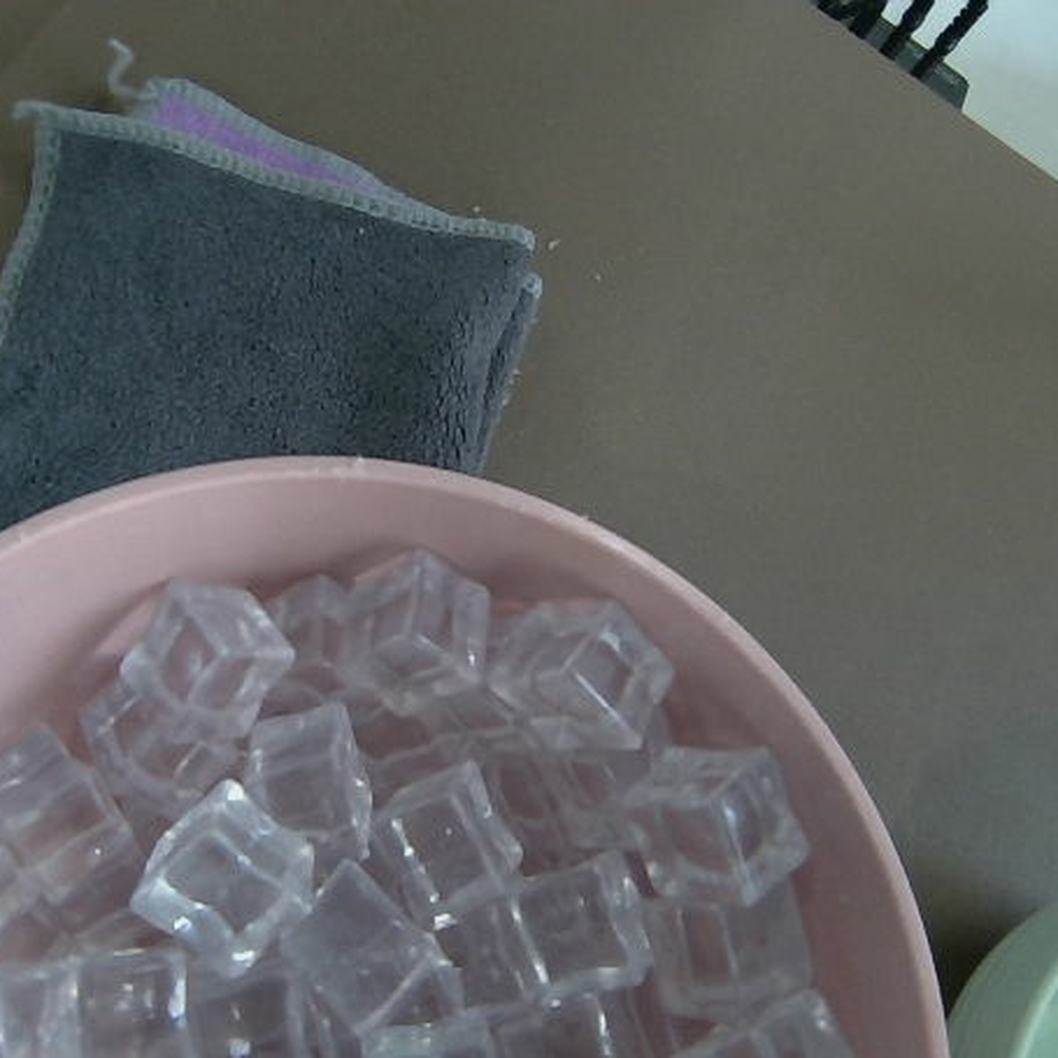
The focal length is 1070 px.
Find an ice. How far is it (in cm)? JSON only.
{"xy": [226, 882], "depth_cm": 20.3}
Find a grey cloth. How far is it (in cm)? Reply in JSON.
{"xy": [205, 303], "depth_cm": 26.9}
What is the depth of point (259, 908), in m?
0.20
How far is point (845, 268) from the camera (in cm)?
32.0
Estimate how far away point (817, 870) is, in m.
0.19
